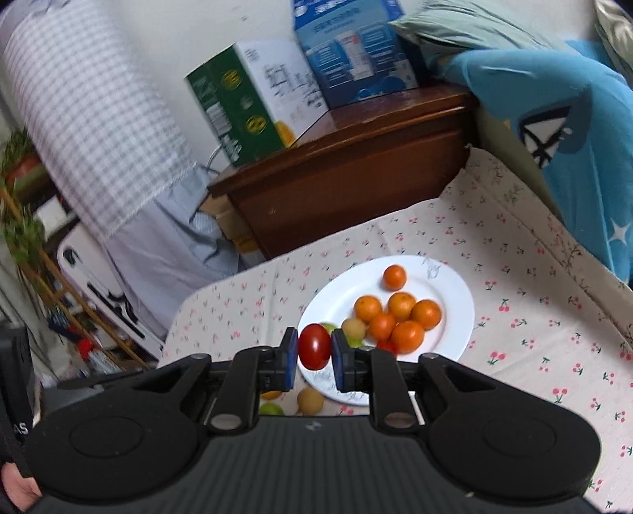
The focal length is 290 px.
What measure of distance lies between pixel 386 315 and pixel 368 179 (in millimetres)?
266

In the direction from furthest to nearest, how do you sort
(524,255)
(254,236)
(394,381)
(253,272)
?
(254,236), (253,272), (524,255), (394,381)

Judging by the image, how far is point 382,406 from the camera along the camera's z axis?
6.3 cm

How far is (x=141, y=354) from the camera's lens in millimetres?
912

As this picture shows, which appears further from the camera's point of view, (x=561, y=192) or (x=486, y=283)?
(x=486, y=283)

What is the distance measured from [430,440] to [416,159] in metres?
0.461

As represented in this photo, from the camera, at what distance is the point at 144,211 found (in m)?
0.639

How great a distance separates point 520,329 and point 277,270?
0.378m

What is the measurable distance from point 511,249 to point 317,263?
288 millimetres

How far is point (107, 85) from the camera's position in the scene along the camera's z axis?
0.499 m

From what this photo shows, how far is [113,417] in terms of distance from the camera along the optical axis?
0.049 m

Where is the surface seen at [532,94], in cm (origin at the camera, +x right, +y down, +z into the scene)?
(20.5, -16.1, 18.2)

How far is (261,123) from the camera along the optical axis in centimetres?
42.5

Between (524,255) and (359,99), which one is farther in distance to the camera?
(359,99)

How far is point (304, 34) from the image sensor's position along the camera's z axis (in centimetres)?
52.9

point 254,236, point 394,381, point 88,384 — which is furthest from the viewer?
point 254,236

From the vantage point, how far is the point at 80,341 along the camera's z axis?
100.7 cm

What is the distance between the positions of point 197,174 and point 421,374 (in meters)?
0.836

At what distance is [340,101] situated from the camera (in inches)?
24.62

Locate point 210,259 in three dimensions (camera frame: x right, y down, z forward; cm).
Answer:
(-27.5, -1.7, 76.2)

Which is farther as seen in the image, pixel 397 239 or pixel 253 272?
pixel 253 272

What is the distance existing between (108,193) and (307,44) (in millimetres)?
598

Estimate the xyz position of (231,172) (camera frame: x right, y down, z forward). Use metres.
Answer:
(-0.151, -0.173, 0.512)
